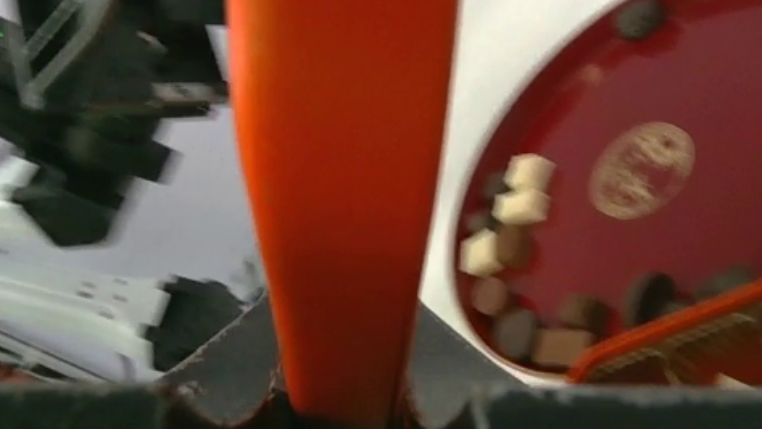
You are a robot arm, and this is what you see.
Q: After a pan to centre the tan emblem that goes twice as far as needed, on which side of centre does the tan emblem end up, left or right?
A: Left
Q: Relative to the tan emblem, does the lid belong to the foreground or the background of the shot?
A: The foreground
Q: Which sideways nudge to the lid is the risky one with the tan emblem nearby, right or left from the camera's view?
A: Right
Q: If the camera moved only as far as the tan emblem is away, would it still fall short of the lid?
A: No
